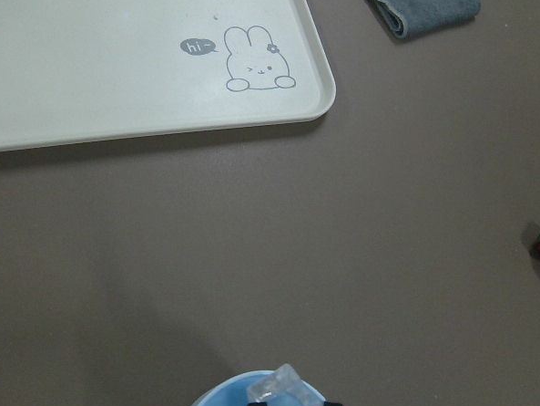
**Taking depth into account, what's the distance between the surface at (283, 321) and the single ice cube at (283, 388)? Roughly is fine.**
3in

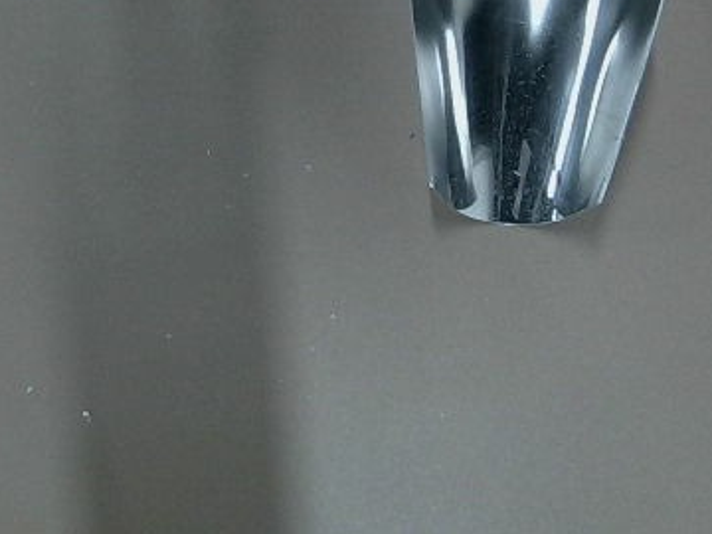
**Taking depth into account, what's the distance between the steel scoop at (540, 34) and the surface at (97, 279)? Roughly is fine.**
8in

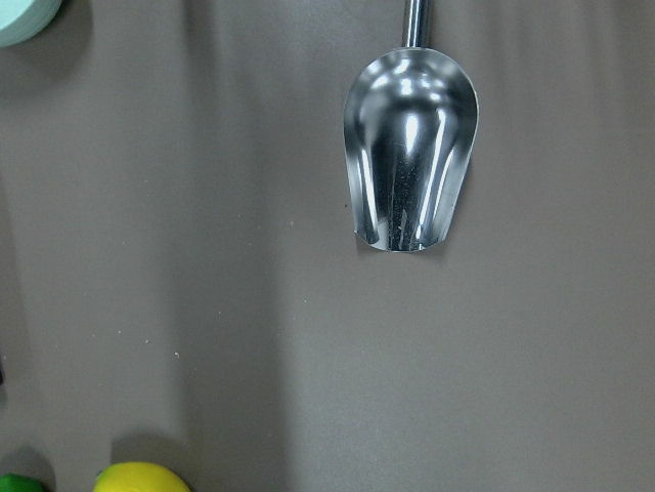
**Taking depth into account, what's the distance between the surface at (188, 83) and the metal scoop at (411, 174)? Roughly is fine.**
8in

